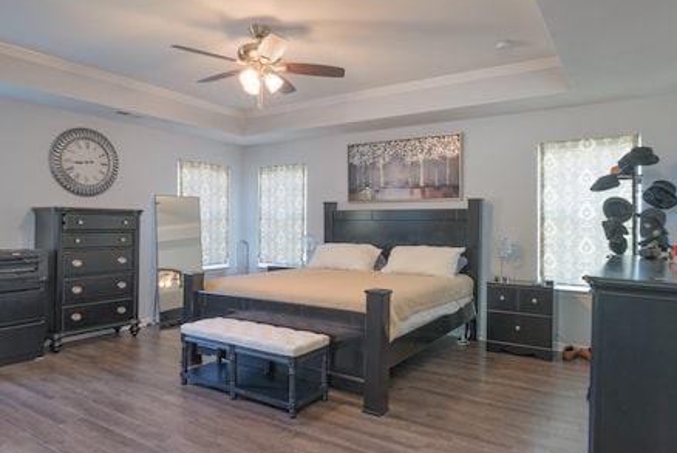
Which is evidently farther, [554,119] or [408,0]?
[554,119]

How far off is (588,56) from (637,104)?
140 centimetres

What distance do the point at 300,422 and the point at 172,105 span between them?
3939 mm

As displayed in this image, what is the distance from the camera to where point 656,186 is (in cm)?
322

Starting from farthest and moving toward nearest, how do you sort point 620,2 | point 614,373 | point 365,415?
1. point 365,415
2. point 620,2
3. point 614,373

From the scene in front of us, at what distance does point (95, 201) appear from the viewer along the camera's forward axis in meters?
5.17

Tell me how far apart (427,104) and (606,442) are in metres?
3.76

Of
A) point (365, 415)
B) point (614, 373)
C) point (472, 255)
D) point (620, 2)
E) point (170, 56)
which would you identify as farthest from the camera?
point (472, 255)

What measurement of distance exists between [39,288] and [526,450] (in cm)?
433

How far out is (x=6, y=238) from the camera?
4.51 m

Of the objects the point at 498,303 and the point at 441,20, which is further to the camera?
the point at 498,303

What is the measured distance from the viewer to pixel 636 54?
317 centimetres

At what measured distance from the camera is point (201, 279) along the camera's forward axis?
13.7 feet

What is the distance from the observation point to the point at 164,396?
11.0ft

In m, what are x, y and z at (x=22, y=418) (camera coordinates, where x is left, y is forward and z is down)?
(2.06, 2.97, 1.25)

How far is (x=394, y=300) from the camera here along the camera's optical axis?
334 cm

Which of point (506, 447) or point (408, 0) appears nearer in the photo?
point (506, 447)

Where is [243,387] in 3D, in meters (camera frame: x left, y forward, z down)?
(0.71, 3.36, 1.20)

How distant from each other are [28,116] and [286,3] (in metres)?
3.15

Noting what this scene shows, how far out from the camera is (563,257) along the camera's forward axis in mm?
4580

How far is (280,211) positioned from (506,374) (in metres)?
3.90

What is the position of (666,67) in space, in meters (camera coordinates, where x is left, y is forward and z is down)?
(-2.47, 3.39, -1.19)

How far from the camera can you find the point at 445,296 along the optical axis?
4193 mm
